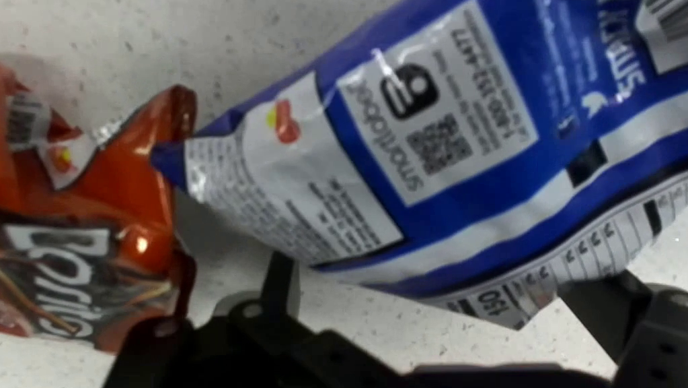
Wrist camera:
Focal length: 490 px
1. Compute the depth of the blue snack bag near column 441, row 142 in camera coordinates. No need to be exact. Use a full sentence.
The blue snack bag near column 441, row 142 sits 9 cm from the camera.
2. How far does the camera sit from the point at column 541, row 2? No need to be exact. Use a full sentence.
The camera is separated from the point at column 541, row 2 by 8 cm.
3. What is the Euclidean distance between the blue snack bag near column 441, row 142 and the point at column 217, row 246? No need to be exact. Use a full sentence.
A string stretched from the blue snack bag near column 441, row 142 to the point at column 217, row 246 would measure 12 cm.
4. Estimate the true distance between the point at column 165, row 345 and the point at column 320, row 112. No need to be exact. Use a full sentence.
A string stretched from the point at column 165, row 345 to the point at column 320, row 112 would measure 6 cm.
